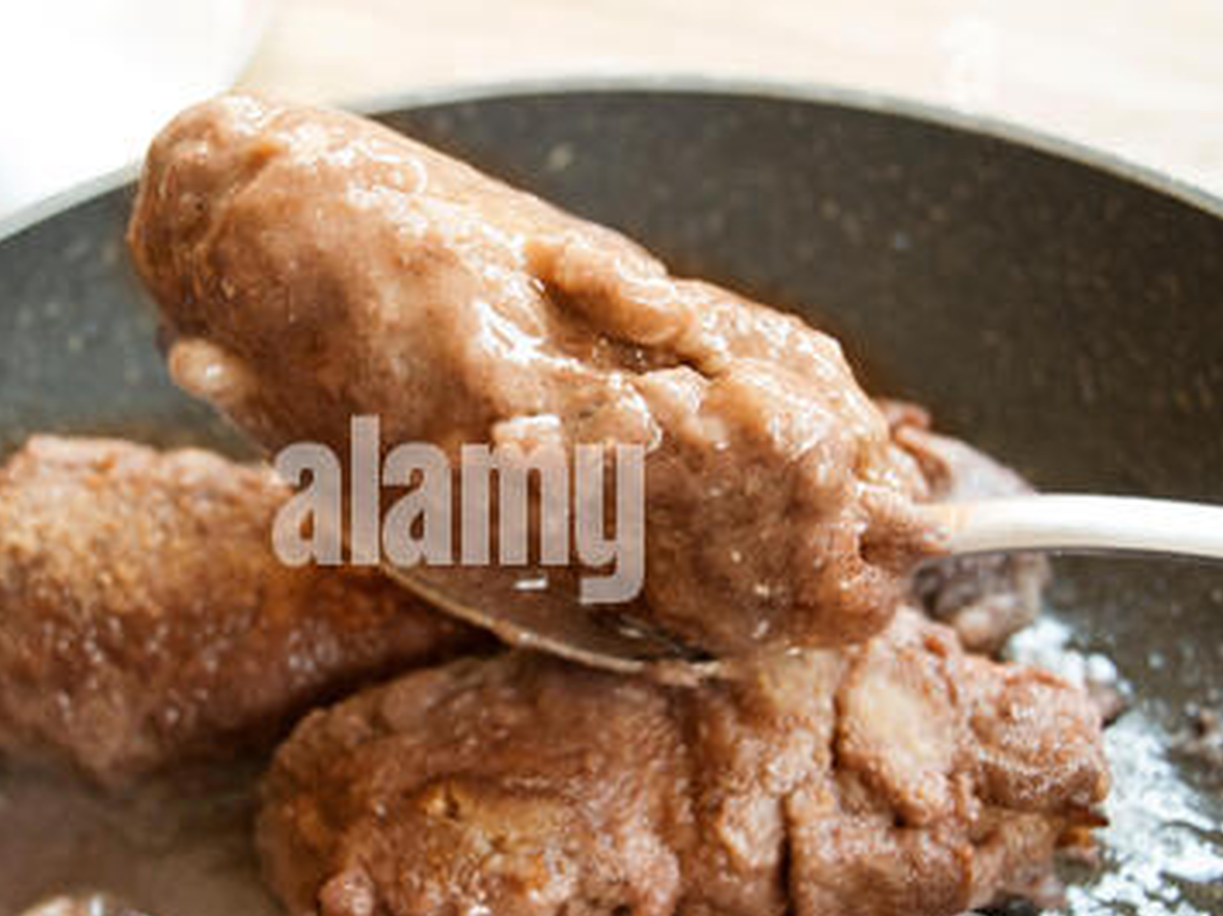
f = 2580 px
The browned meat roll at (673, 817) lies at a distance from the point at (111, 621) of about 7.7 cm.
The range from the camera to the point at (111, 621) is 32.8 cm.
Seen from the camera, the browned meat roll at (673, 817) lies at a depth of 30.4 cm.
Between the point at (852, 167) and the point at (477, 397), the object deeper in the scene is the point at (852, 167).
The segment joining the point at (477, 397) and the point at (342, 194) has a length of 2.7 cm.
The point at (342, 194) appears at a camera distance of 27.6 cm.
